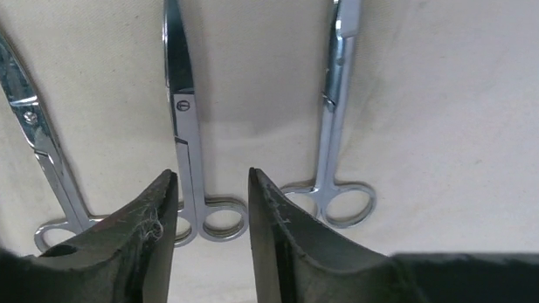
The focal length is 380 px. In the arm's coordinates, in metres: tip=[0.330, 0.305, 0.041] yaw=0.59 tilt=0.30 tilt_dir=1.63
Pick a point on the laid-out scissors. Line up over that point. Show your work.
Laid-out scissors: pixel (17, 87)
Going straight down, the gripper lands at: (206, 144)
Gap right in the image ≈ -0.069 m
Gap up in the image ≈ 0.033 m
Image right, in the arm's axes = (cos(yaw), sin(yaw)) = (cos(0.59), sin(0.59)) = (0.831, 0.556)
Image up, in the arm's axes = (-sin(yaw), cos(yaw)) = (-0.556, 0.831)
Move = gap right × image right + gap up × image up = -0.069 × (0.831, 0.556) + 0.033 × (-0.556, 0.831) = (-0.076, -0.011) m
Goal = tip + move = (0.330, 0.305) + (-0.076, -0.011) = (0.254, 0.294) m
Distance to move = √((-0.076)² + (-0.011)²) = 0.077 m
Lined up already (within 0.02 m)? 0.077 ≥ 0.02, so no
